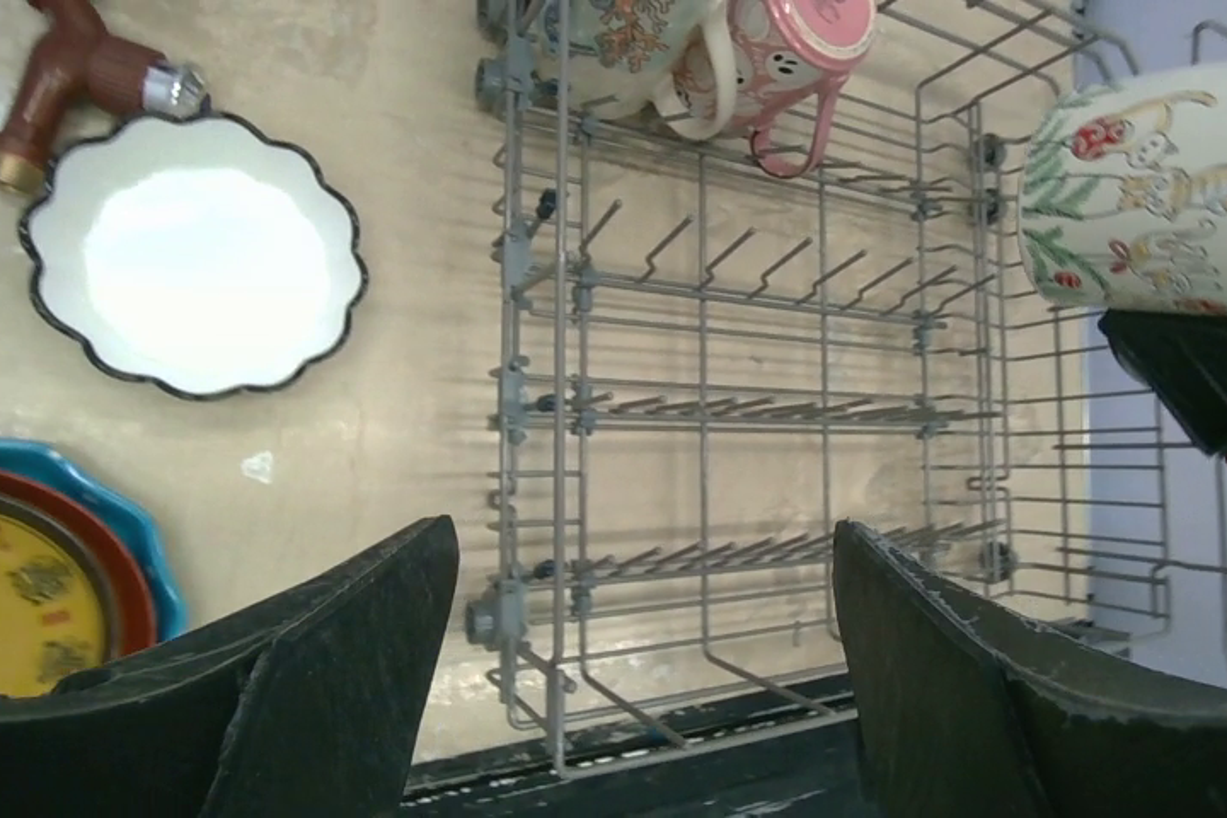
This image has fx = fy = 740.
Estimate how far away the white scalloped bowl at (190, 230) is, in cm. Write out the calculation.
True size ≈ 13.5 cm
Opposite edges: (174, 121), (213, 396)
Apparent size = sqrt((213 - 174)^2 + (396 - 121)^2) = 278 px
Depth = focal length * true size / apparent size = 740 * 13.5 / 278 = 35.9 cm
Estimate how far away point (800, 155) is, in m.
0.569
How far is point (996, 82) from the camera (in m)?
0.720
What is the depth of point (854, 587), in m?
0.128
